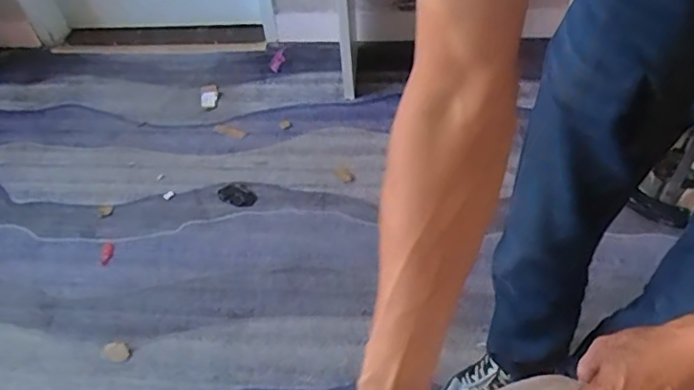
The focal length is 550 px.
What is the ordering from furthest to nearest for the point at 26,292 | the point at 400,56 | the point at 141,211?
the point at 400,56
the point at 141,211
the point at 26,292

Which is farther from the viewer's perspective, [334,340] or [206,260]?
[206,260]

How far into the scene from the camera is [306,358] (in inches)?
47.97

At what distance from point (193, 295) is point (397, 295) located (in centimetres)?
102.4

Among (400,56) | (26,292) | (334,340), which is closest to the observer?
(334,340)

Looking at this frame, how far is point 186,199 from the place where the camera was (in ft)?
5.149

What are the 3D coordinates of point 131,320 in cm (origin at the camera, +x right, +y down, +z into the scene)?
(-51.7, 30.2, 131.1)

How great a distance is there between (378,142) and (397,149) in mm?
1191

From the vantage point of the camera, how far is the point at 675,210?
1.331 m

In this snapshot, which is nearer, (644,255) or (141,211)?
(644,255)

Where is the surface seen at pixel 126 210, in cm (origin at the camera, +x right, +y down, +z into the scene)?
(-62.9, 4.5, 155.9)

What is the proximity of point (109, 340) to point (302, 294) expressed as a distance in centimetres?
46.0

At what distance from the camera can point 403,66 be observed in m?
1.833

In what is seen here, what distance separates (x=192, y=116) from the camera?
1.824 m

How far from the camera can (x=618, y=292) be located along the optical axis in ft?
4.337

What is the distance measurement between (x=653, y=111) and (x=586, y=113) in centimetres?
8.1

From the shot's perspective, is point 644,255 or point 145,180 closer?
point 644,255

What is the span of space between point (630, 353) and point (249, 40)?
179.5 cm

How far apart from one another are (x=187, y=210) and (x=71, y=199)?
35.7 cm

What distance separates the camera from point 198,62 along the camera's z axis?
1.959 meters

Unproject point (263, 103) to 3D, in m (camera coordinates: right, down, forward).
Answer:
(-0.281, -0.306, 1.831)

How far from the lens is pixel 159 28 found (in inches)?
80.73

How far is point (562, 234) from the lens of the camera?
2.261 ft
